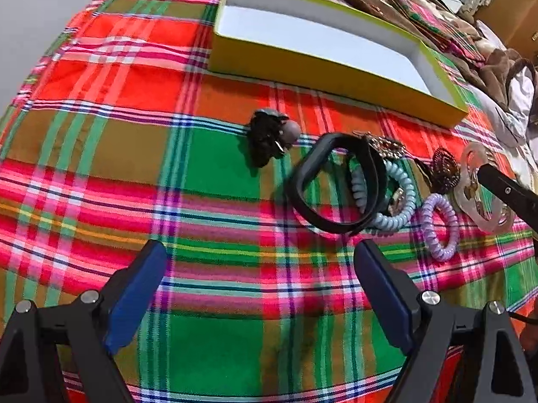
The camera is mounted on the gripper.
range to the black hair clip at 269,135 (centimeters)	15.5
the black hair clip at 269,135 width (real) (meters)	0.030
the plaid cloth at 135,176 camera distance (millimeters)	135
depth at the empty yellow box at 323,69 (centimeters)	18.8
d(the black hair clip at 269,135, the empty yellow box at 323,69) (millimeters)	80
